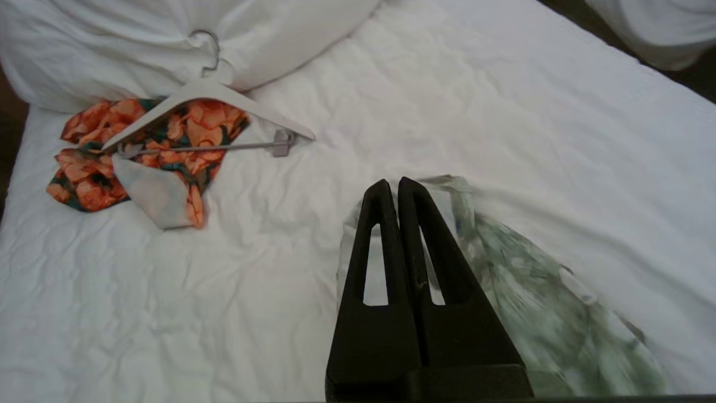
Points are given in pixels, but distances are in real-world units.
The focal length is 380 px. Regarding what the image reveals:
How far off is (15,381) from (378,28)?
868mm

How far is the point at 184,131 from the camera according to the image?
2.373ft

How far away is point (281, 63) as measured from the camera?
753 millimetres

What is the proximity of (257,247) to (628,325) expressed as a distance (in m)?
0.467

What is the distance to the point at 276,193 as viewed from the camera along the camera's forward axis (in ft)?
2.000

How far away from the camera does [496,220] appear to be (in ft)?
1.526

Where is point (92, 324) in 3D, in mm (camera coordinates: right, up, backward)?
(-402, -186, -561)

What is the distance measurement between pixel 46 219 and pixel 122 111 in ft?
0.838

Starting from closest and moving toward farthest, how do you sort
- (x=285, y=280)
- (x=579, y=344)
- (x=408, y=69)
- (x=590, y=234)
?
(x=579, y=344) < (x=590, y=234) < (x=285, y=280) < (x=408, y=69)

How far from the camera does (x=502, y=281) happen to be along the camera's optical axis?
401 millimetres

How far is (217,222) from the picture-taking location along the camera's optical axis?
2.006 ft

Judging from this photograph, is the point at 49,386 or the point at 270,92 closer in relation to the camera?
the point at 49,386

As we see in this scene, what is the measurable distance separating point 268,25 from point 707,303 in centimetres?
75.5

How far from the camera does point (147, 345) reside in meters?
0.515

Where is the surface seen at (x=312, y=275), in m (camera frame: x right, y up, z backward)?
(-0.062, -0.101, -0.506)

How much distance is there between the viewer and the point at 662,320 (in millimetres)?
368

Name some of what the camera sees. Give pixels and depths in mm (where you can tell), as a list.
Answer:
- orange floral garment (100,169): 702 mm
- shirt (541,296): 385 mm
- white hanger (204,92)

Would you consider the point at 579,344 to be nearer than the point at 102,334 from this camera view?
Yes
